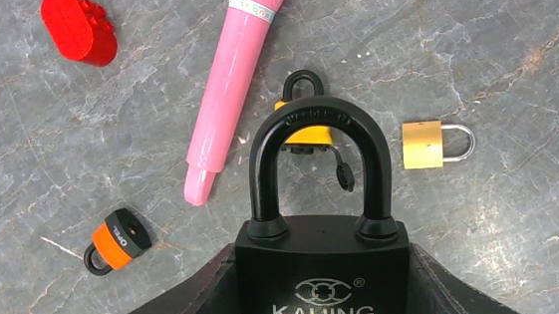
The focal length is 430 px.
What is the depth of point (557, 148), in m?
0.334
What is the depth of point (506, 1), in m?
0.329
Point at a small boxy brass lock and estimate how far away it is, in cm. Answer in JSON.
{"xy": [434, 145], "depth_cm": 33.9}
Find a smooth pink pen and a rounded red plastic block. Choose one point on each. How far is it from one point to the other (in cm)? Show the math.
Smooth pink pen: at (238, 72), depth ≈ 34.6 cm
Rounded red plastic block: at (79, 27), depth ≈ 36.5 cm
Difference in the image plane ≈ 14.8 cm
Depth difference = 36.5 − 34.6 = 1.9 cm
Distance = √(difference in the image plane² + depth difference²) = √(14.8² + 1.9²) = 14.9 cm
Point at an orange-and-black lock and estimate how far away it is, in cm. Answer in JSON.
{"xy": [117, 241], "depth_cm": 39.2}
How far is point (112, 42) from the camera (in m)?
0.389
